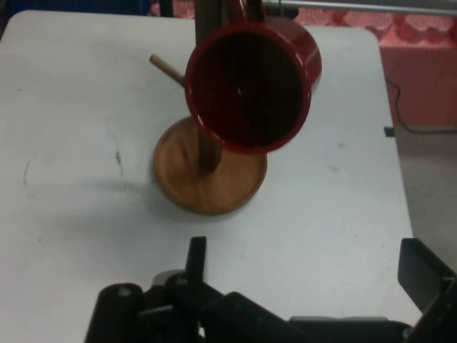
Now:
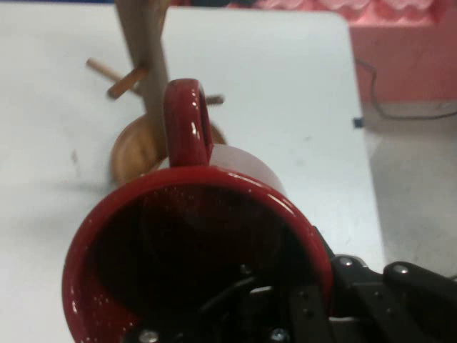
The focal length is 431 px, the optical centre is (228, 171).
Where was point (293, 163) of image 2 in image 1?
[328, 168]
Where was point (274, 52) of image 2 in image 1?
hidden
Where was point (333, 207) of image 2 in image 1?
[369, 211]
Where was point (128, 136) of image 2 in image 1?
[170, 139]
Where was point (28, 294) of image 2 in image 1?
[73, 285]
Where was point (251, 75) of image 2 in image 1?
hidden
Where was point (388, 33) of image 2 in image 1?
[409, 55]
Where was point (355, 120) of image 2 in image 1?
[386, 129]
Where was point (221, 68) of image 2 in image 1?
hidden
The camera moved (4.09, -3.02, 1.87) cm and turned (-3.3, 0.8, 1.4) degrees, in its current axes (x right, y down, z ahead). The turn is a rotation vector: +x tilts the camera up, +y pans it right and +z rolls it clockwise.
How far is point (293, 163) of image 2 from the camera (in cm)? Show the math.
Match in image 1: (328, 168)
Lens distortion: small
With the camera's turn undone = (328, 168) rotated by (3.3, -0.8, -1.4) degrees = (321, 141)
Parallax in x = 321 − 293 = 28 px
Pixels from centre = 321 − 228 = 93 px
Depth = (focal length × move right − pixels from centre × move ahead) ÷ parallax = (431 × 4.09 − 93 × 1.87) ÷ 28 = (1762.79 − 173.91) ÷ 28 = 1588.88 ÷ 28 = 56.7 cm
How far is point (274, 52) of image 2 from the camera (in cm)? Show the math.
Match in image 1: hidden, so can't triangulate
Depth by eye ≈ 65.2 cm
